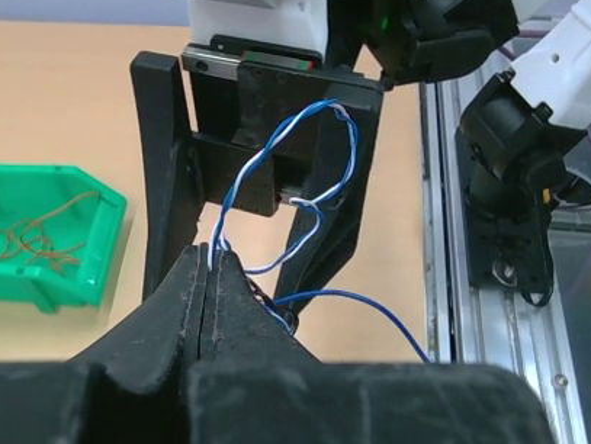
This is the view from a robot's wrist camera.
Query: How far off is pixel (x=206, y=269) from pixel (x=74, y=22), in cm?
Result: Approx. 81 centimetres.
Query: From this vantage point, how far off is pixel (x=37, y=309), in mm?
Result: Approx. 521 millimetres.
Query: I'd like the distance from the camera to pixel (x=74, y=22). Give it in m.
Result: Approx. 0.81 metres.
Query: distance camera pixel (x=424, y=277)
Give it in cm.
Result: Approx. 55 centimetres.
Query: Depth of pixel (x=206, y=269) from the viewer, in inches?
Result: Approx. 5 inches.
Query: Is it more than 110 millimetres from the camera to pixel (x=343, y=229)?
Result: Yes.
